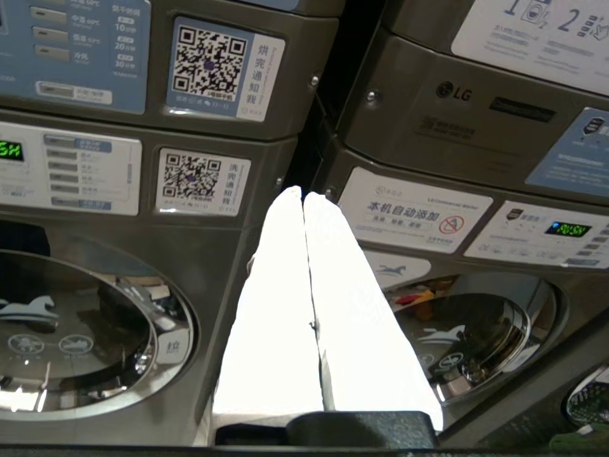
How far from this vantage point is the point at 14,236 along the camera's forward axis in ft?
1.59

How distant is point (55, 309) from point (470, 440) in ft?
3.94

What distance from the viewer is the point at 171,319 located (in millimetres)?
658

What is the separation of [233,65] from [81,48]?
0.13m

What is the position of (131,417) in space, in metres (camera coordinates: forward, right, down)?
(0.885, -0.379, 0.417)

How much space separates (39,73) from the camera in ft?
1.15

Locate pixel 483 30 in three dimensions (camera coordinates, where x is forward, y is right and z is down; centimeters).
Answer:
(40.2, 16.3, -18.1)

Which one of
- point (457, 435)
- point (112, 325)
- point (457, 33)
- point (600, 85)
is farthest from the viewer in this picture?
point (457, 435)

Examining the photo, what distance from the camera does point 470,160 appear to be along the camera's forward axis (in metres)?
0.51

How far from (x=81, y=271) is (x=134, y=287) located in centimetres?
7.6

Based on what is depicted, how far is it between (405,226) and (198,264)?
0.937 feet

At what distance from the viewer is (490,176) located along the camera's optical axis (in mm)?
529

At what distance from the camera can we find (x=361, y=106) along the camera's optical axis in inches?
18.52

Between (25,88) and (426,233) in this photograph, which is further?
(426,233)

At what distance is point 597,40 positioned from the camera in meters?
0.42

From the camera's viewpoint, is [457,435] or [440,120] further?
[457,435]

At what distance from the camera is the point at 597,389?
1.06m

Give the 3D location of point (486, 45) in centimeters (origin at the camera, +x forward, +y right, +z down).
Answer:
(41.2, 17.0, -17.2)

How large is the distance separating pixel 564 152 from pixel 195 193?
0.43 meters

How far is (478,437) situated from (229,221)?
1124mm

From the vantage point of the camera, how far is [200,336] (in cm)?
70.9

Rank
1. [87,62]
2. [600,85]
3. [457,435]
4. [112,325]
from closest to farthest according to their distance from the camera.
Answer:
[87,62] → [600,85] → [112,325] → [457,435]

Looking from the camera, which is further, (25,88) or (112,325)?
(112,325)
